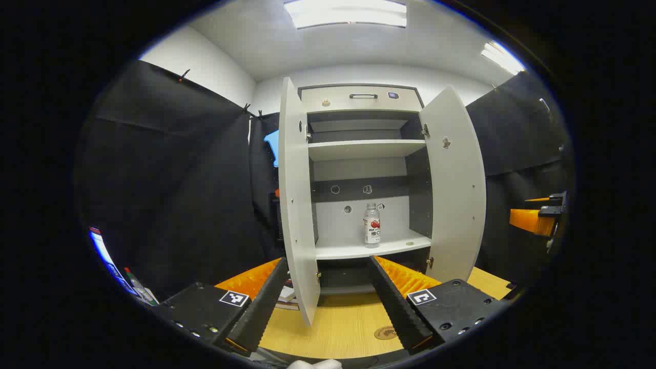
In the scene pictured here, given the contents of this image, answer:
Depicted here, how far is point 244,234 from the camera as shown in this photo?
3.373 feet

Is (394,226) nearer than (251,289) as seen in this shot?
No

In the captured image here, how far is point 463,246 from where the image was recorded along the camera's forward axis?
334 millimetres

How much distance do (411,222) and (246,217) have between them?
1082mm

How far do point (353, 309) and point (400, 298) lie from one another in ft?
2.268

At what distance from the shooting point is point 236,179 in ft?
3.382

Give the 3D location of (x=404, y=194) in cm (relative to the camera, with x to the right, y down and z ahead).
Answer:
(37.5, 4.0, 79.5)

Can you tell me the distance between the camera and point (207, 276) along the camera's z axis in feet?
1.940

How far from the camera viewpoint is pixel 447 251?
16.26 inches

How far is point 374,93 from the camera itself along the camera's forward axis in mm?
532

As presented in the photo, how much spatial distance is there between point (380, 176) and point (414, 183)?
6.93 inches

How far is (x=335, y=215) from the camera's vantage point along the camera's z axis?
80.1 cm

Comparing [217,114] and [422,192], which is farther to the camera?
[217,114]

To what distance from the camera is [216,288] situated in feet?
0.209

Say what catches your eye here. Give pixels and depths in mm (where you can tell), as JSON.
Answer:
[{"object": "bottle", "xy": [372, 224], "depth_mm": 574}, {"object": "cabinet", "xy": [359, 97], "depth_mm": 534}, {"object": "coaster", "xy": [385, 333]}]

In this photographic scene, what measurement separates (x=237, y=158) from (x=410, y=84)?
2103 millimetres

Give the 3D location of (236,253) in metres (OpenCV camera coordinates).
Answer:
(-0.634, 0.503, 0.895)

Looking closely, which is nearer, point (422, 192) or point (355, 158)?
point (422, 192)
